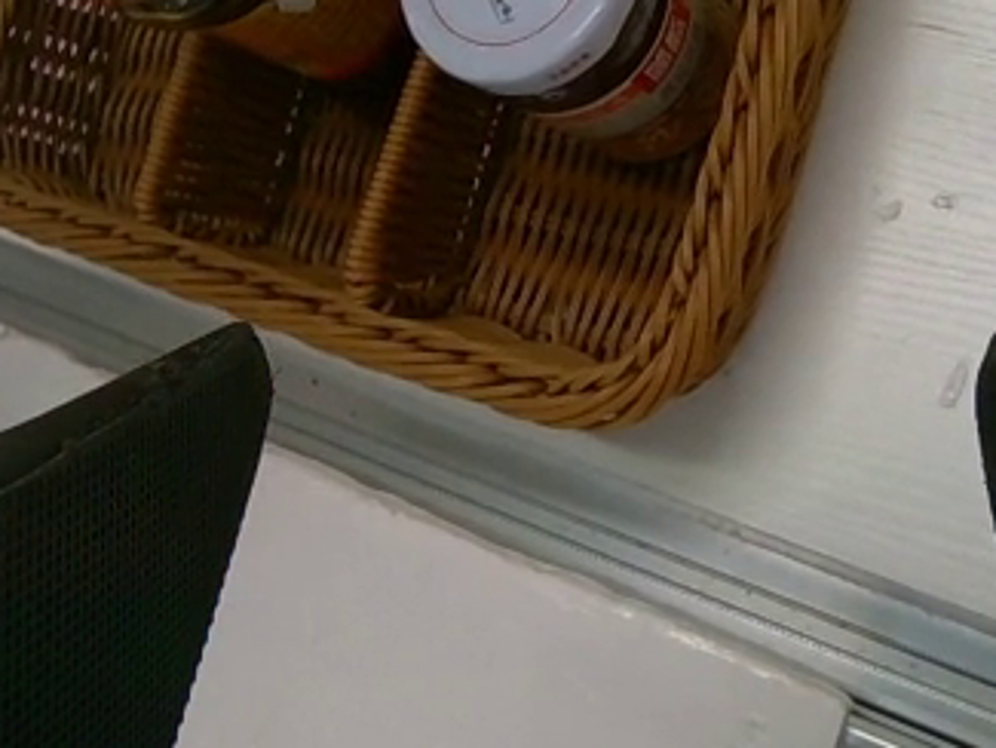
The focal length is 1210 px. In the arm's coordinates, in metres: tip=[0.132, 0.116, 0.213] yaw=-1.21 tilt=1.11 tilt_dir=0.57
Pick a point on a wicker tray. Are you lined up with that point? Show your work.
Wicker tray: at (399, 225)
Spot straight below the gripper: (921, 409)
Error right in the picture ≈ -0.139 m
Error up in the picture ≈ 0.051 m
Picture right, in the arm's axes = (cos(yaw), sin(yaw)) = (cos(-1.21), sin(-1.21)) = (0.353, -0.936)
Picture up, in the arm's axes = (-sin(yaw), cos(yaw)) = (0.936, 0.353)
Move = error right × picture right + error up × picture up = -0.139 × (0.353, -0.936) + 0.051 × (0.936, 0.353) = (-0.001, 0.148) m
Goal = tip + move = (0.132, 0.116) + (-0.001, 0.148) = (0.131, 0.264) m
Length of the move = √((-0.001)² + 0.148²) = 0.148 m
Lined up (within 0.02 m)? 0.148 ≥ 0.02, so no
